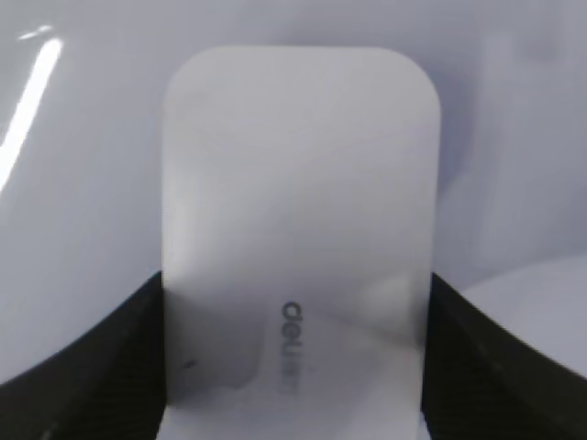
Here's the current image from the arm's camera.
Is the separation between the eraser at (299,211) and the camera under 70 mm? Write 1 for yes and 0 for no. 0
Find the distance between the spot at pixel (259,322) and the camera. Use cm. 10.0 cm.
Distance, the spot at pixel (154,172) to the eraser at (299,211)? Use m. 0.069 m.
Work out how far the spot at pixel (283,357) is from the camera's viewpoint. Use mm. 101 mm.
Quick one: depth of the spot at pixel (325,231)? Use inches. 3.8 in.
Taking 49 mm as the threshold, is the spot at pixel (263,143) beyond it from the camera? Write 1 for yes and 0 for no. 1
